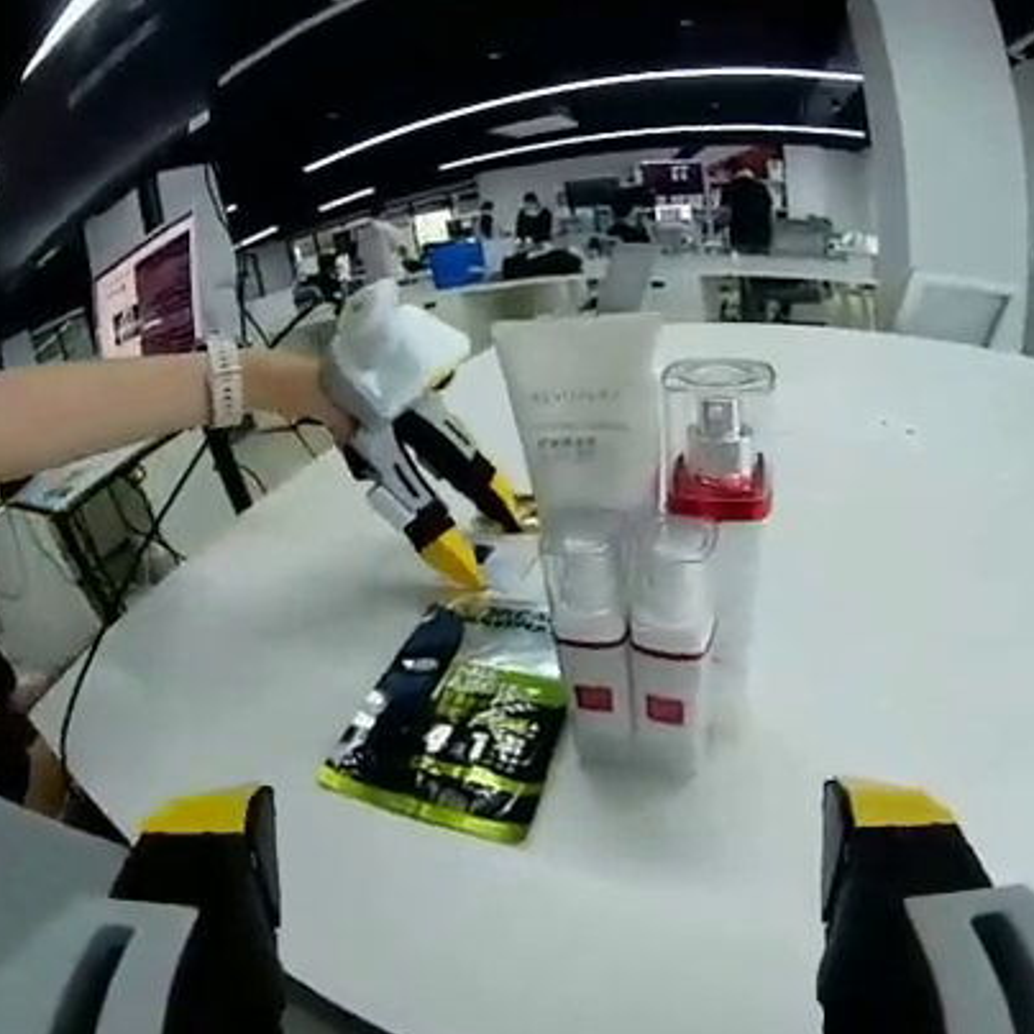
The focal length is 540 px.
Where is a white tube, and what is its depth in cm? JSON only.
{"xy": [582, 436], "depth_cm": 18.6}
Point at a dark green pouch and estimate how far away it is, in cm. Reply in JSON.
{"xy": [456, 717], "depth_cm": 26.8}
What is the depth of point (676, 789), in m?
0.217
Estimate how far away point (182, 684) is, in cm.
31.6
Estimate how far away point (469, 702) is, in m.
0.276
